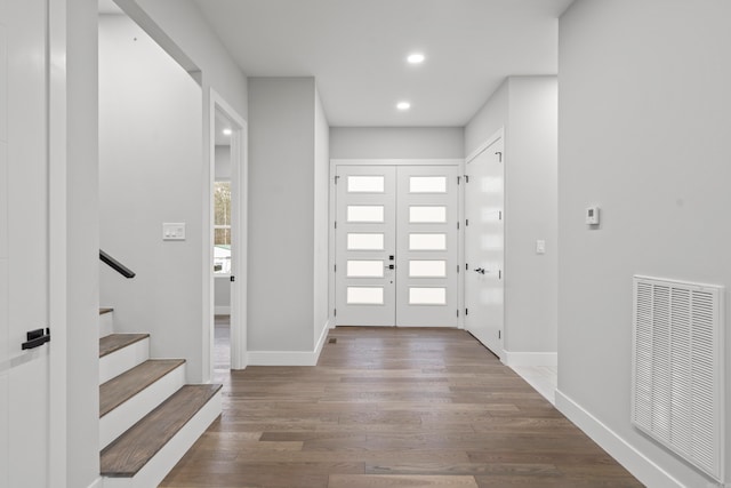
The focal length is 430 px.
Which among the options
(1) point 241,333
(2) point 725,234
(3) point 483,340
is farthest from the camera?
(3) point 483,340

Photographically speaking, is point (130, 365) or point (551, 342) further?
point (551, 342)

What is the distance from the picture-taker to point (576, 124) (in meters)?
2.77

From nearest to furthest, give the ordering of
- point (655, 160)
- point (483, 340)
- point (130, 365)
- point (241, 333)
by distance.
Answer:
point (655, 160)
point (130, 365)
point (241, 333)
point (483, 340)

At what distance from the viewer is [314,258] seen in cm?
411

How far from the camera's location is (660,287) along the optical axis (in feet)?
6.38

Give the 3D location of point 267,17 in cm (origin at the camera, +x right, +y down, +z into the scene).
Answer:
(-70, -161, 305)

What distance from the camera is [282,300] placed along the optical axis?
13.5 ft

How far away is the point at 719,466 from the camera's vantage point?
1.61m

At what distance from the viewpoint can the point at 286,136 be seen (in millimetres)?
4090

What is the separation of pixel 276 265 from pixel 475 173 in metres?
2.75

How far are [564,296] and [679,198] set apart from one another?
1206mm

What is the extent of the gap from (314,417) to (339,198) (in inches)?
138

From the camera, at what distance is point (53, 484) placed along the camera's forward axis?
1.49m

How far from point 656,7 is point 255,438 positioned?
3.11 metres

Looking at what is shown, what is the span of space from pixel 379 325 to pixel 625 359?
3905mm

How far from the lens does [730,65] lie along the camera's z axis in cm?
160

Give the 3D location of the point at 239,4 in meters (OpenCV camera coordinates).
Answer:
(-0.85, -1.61, 2.87)

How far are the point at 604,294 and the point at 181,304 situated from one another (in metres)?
2.75

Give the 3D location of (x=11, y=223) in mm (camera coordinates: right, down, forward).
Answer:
(-1103, -64, 1332)

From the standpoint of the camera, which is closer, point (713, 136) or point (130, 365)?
point (713, 136)

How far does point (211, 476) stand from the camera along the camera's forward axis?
2.16 metres

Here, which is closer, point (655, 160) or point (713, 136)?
point (713, 136)
